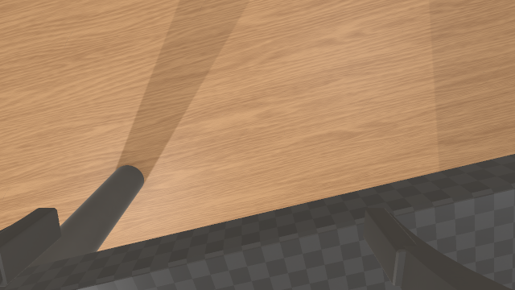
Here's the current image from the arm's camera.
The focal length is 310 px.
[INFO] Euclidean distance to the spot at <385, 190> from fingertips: 104 mm.
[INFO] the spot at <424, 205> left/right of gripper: Right.
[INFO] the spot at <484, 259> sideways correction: 132 mm to the right.
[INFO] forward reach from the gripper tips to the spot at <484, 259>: 40 mm.
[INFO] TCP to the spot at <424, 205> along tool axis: 38 mm.
